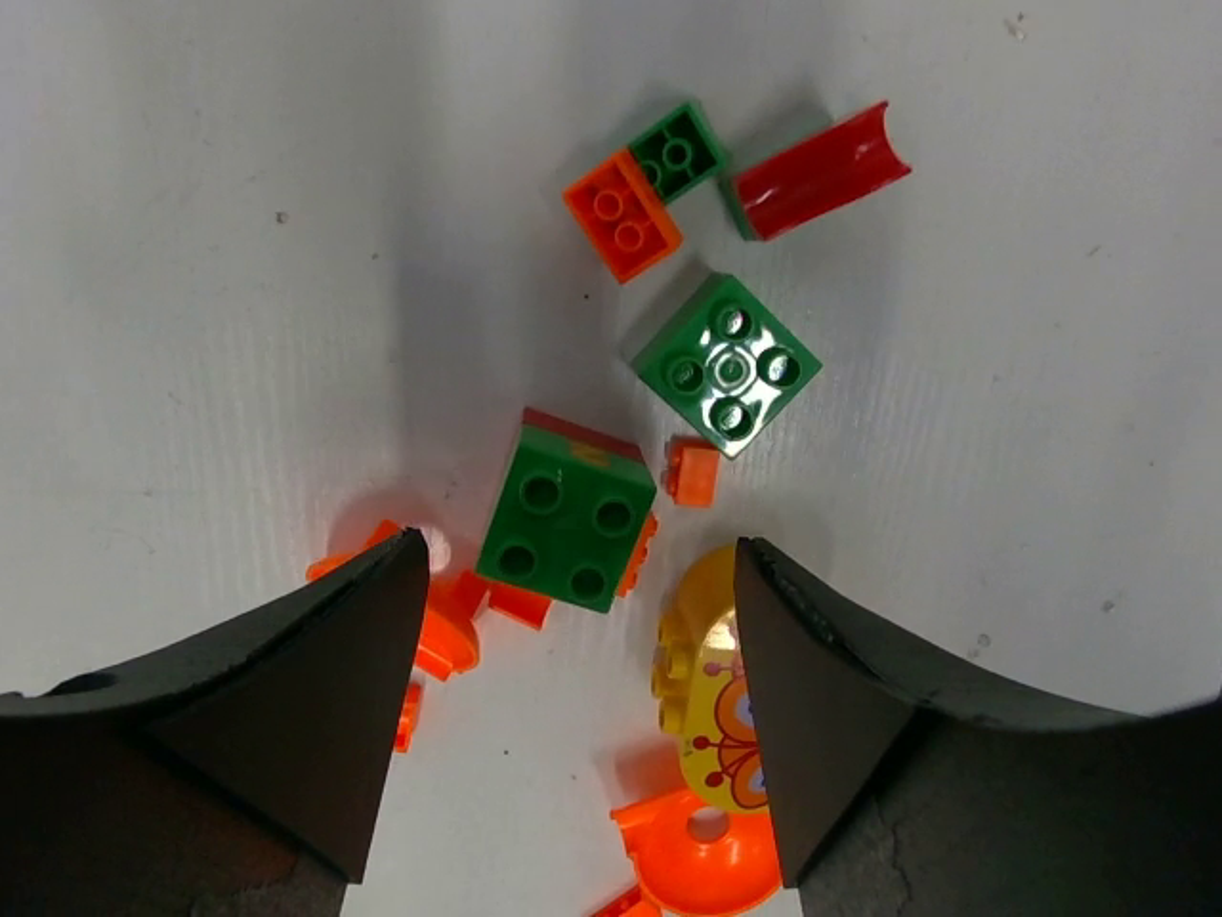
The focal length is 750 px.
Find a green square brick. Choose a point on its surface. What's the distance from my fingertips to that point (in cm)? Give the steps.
Where the fingertips would meet: pixel (578, 552), depth ≈ 14.9 cm
Green square brick: pixel (722, 362), depth ≈ 17.2 cm
Forward = object depth − fingertip depth = 17.2 − 14.9 = 2.3 cm
Right of the fingertips ≈ 3.2 cm
Down from the fingertips ≈ -4.1 cm
Distance = √(forward² + right² + down²) = √(2.3² + 3.2² + (-4.1)²) = 5.7 cm
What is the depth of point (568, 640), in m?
0.210
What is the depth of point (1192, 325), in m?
0.200
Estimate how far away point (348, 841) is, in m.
0.109
